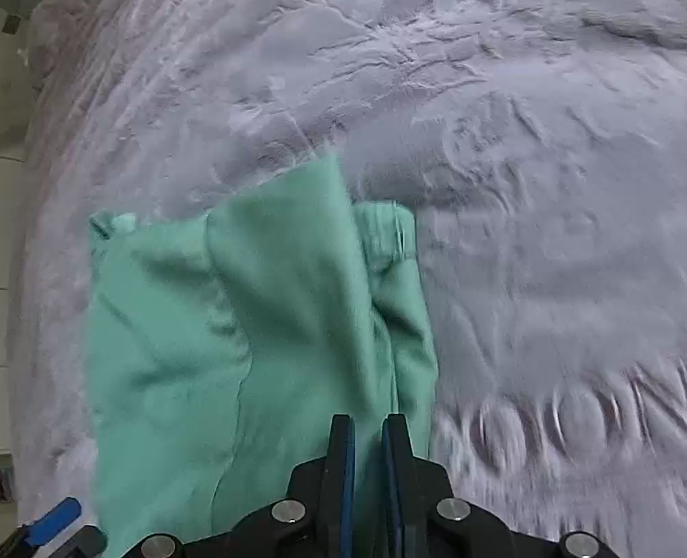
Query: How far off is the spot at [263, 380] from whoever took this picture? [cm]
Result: Approximately 17.6 centimeters
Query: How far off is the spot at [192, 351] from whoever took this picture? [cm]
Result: Approximately 20.1 centimeters
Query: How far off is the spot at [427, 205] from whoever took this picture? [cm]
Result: Approximately 15.4 centimeters
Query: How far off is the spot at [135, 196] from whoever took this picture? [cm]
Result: Approximately 31.9 centimeters
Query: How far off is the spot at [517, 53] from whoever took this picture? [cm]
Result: Approximately 13.7 centimeters
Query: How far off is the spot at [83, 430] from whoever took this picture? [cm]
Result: Approximately 36.0 centimeters
